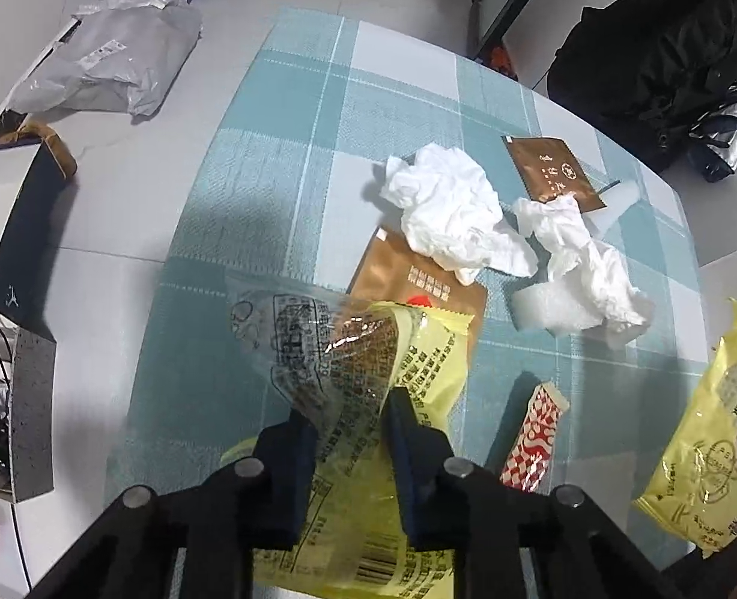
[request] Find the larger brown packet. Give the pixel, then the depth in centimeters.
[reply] (411, 283), 15 cm
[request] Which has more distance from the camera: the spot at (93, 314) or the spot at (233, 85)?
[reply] spot at (233, 85)
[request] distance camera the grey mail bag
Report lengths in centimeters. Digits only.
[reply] 45
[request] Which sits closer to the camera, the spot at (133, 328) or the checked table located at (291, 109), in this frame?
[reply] checked table located at (291, 109)
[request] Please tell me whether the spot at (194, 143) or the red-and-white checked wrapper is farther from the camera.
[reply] spot at (194, 143)
